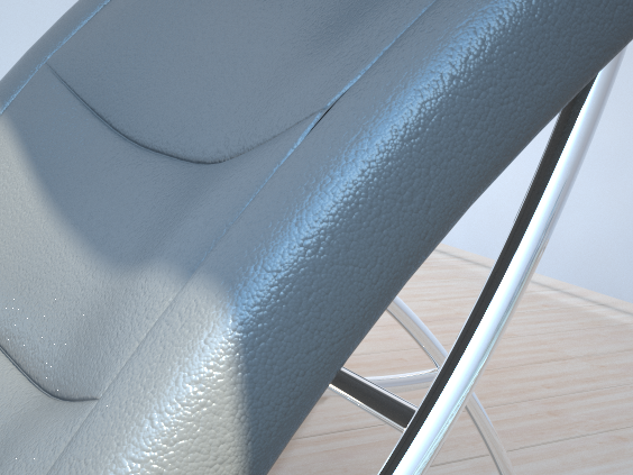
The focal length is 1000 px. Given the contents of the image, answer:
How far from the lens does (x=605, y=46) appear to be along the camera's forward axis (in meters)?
0.54

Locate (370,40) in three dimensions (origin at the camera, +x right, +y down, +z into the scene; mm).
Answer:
(32, -115, 591)

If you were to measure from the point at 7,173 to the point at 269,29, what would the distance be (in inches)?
11.5

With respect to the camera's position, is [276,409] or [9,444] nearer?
[276,409]

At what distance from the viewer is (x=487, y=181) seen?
526 mm

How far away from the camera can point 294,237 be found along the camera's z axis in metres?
0.49

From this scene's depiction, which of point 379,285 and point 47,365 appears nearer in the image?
point 379,285

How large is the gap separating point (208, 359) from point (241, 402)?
27 millimetres

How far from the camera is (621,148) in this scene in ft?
12.0

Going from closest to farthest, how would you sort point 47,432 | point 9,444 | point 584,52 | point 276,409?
point 276,409
point 584,52
point 47,432
point 9,444

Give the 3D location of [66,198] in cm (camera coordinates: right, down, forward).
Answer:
(-20, -3, 83)

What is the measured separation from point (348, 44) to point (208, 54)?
248 millimetres

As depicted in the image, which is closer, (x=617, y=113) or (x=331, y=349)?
(x=331, y=349)

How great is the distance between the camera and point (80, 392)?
0.59m

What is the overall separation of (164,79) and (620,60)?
42cm

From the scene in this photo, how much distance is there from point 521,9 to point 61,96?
1.83ft

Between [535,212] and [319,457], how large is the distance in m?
1.63

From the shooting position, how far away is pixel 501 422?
2.41 metres

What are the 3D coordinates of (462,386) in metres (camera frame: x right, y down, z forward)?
(0.08, 0.09, 0.57)

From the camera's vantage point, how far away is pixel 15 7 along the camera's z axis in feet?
19.7

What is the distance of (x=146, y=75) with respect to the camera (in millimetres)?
891

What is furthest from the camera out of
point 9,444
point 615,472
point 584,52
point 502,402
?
point 502,402

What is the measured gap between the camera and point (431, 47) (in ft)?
1.69
